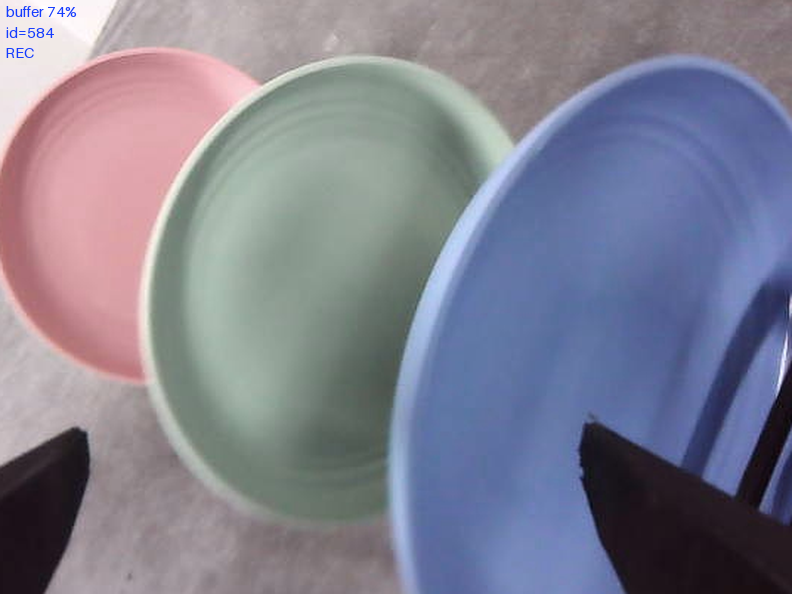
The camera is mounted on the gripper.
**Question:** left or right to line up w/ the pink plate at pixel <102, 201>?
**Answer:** Left.

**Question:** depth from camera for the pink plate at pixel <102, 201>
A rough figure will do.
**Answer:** 41 centimeters.

